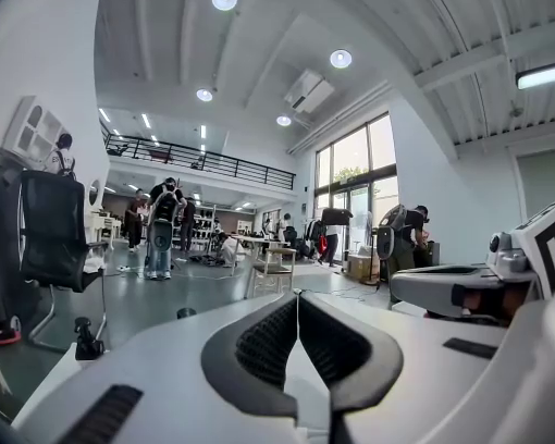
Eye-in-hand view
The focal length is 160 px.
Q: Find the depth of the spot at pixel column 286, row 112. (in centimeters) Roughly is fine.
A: Roughly 512 centimeters.
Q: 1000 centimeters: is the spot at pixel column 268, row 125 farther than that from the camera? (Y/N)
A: N.
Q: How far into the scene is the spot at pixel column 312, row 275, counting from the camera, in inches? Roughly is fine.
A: Roughly 129 inches.
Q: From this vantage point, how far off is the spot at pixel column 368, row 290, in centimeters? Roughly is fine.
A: Roughly 245 centimeters.
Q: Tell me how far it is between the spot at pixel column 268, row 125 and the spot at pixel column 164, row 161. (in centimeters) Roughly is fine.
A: Roughly 381 centimeters.
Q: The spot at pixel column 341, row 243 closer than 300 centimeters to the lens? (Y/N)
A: N.
